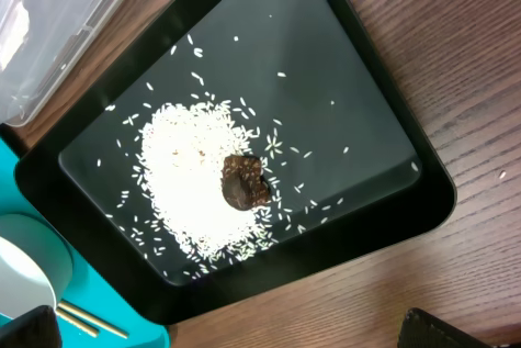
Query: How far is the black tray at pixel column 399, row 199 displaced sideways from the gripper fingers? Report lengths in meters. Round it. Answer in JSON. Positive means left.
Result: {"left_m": -0.12}
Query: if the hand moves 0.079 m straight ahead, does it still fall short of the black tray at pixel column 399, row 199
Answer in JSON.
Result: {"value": true}
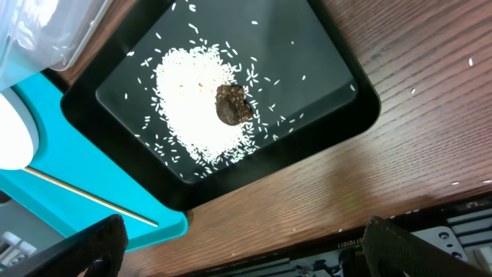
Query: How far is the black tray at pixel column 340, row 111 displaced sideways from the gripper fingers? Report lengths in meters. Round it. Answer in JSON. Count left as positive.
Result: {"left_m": -0.09}
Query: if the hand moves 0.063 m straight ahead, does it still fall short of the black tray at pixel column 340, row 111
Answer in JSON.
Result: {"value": true}
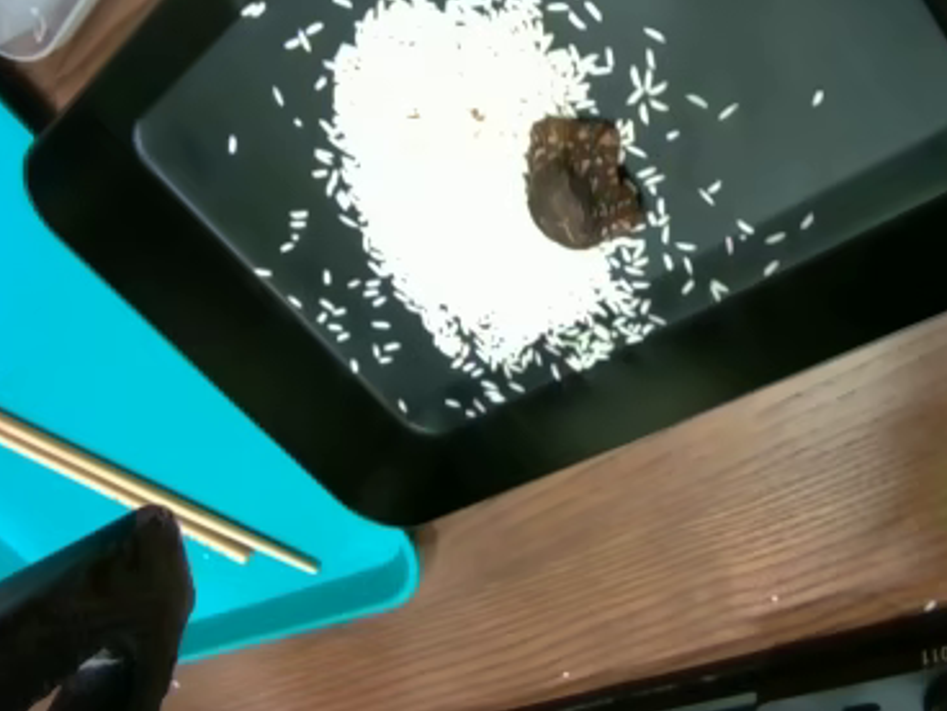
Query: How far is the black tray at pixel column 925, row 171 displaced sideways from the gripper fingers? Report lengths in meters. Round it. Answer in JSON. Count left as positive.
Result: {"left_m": -0.10}
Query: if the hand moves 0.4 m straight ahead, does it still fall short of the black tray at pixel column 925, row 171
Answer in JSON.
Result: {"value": false}
